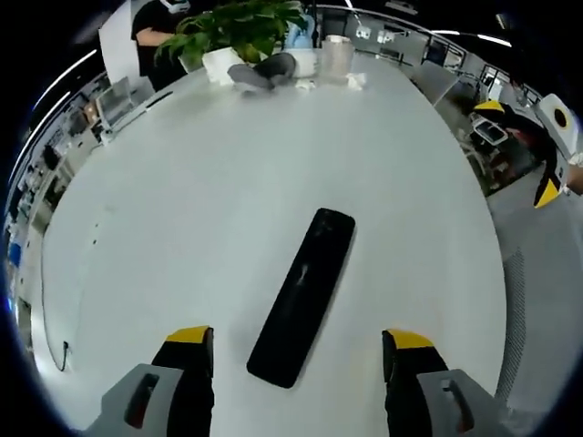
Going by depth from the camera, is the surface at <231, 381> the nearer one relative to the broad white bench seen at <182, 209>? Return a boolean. True
